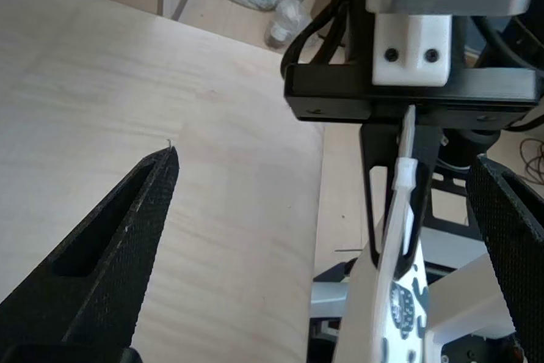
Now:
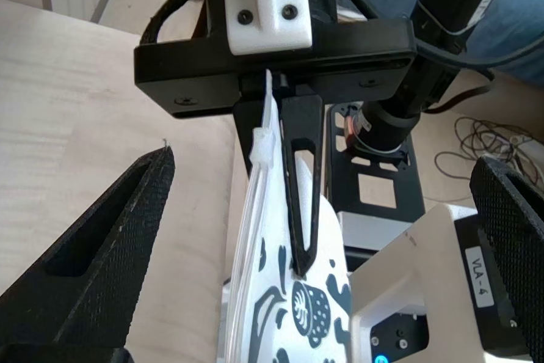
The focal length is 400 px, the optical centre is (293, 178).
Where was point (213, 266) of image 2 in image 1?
[306, 264]
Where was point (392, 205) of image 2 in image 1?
[465, 222]
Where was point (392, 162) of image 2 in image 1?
[465, 178]
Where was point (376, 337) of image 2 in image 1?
[446, 355]
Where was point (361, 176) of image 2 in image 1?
[434, 191]
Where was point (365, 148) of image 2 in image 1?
[440, 163]
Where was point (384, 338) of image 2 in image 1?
[455, 357]
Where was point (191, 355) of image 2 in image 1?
[288, 347]
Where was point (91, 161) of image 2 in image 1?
[198, 156]
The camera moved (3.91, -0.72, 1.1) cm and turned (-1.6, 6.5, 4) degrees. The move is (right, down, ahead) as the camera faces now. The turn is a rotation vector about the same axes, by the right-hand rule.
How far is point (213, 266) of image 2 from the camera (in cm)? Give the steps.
Same point in image 1: (306, 264)
Lens distortion: small
Without the rotation = (306, 264) rotated by (1.6, -6.5, -4) degrees = (266, 253)
Shift in x = 266 - 213 = 53 px
Pixels from centre = 266 - 293 = -27 px
Depth = (focal length * move right - pixels from centre * move ahead) / shift = (400 * 3.91 - (-27) * 1.1) / 53 = (1564 - (-29.7)) / 53 = 1593.7 / 53 = 30.1 cm
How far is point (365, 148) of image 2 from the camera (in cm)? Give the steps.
Same point in image 1: (440, 163)
Lens distortion: small
Without the rotation = (440, 163) rotated by (1.6, -6.5, -4) degrees = (389, 144)
Shift in x = 389 - 365 = 24 px
Pixels from centre = 389 - 293 = 96 px
Depth = (focal length * move right - pixels from centre * move ahead) / shift = (400 * 3.91 - 96 * 1.1) / 24 = (1564 - 105.6) / 24 = 1458.4 / 24 = 60.8 cm
